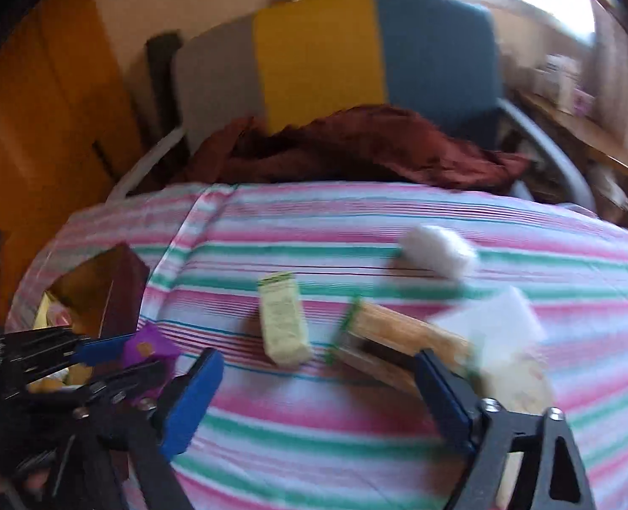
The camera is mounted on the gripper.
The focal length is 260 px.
Report the point-to-point distance between the snack bar at <398, 332> and the small yellow-green carton at <283, 319>.
=> 0.084 m
What depth would a depth sensor at the camera report for the snack bar at <398, 332>?
=> 0.168 m
Give me the range from the camera to the small yellow-green carton at <283, 319>.
=> 0.188 m
Does the white wad at <439, 247> or the surface at <439, 443> sit farther from the camera?
=> The white wad at <439, 247>
I need to know which of the surface at <216, 205> and the surface at <178, 280> is farther from the camera.
=> The surface at <216, 205>
how far between the surface at <439, 443> and the white wad at <439, 247>
=> 0.159 m
From the camera's viewpoint, is the surface at <365, 373> closer in than the surface at <397, 76>? Reply YES or NO.
=> YES
